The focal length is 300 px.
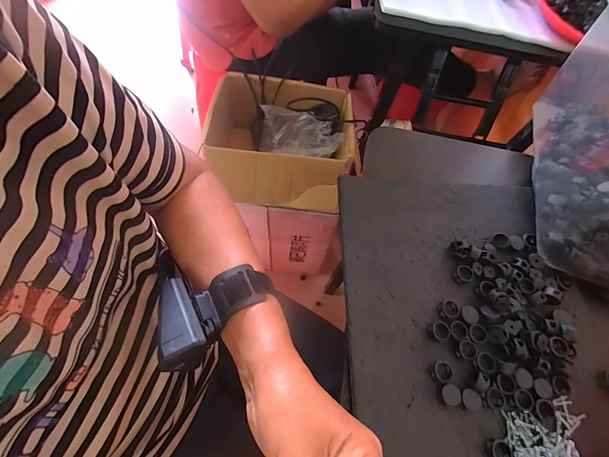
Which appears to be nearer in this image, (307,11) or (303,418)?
(303,418)

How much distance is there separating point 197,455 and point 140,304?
236mm

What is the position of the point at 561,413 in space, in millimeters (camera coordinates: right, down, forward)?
(224, 161, 264)

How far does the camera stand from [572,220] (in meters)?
0.323

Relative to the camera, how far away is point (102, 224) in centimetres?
22.2

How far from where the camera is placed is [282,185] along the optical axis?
1.893ft

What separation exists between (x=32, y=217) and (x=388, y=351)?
0.278 m

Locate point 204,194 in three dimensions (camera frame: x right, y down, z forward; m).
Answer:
(-0.096, -0.032, 0.291)

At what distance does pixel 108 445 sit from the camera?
25.2 cm

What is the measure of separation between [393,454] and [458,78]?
104.5cm

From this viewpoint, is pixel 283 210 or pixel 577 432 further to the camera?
pixel 283 210

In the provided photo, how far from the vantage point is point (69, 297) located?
0.650 ft

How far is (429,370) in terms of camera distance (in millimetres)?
273

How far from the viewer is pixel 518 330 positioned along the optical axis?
0.939ft

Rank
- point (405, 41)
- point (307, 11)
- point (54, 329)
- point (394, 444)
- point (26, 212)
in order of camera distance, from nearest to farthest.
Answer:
point (26, 212) → point (54, 329) → point (394, 444) → point (405, 41) → point (307, 11)

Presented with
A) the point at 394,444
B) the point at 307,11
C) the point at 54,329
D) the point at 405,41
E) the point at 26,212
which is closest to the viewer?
the point at 26,212

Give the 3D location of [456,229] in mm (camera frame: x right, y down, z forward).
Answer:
(170, 2, 338)

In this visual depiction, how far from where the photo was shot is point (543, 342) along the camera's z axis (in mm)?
273

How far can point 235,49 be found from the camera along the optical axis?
0.705 metres

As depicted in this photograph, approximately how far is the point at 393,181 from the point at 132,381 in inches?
12.87

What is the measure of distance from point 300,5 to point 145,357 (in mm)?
837

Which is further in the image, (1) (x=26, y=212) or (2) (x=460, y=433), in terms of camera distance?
(2) (x=460, y=433)

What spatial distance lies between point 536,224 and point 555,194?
4.4 cm
